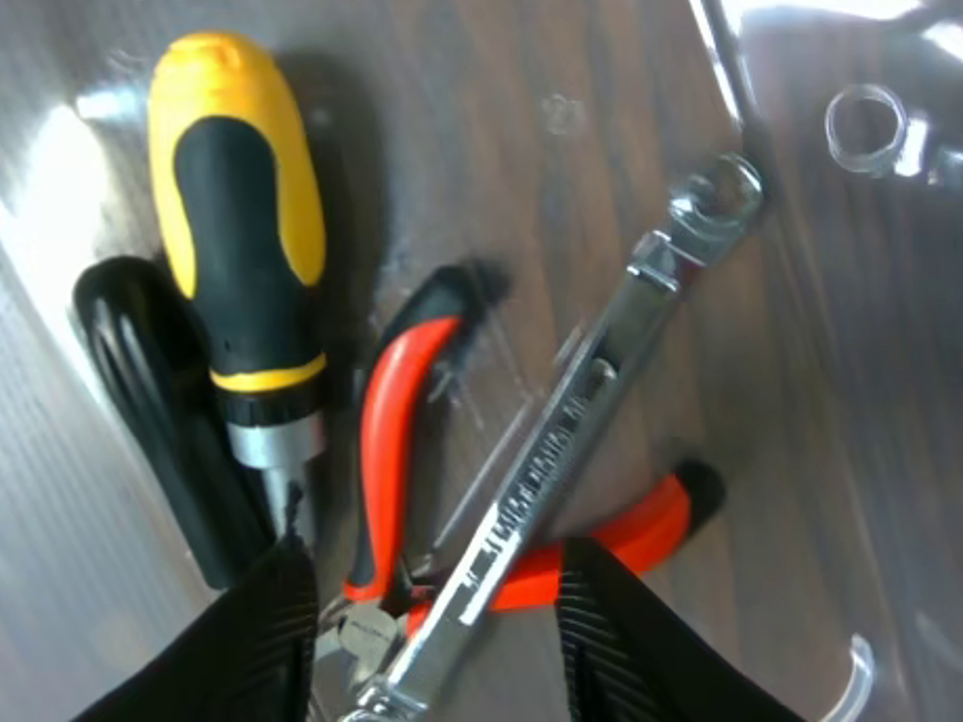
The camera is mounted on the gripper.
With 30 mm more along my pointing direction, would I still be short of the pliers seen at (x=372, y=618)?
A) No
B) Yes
B

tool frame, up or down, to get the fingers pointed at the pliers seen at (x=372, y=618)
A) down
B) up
A

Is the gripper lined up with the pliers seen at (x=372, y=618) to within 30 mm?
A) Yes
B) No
B

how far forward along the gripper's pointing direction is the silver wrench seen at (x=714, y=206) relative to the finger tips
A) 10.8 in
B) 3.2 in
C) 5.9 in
B

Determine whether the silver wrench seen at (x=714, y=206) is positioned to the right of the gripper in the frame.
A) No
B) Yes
B

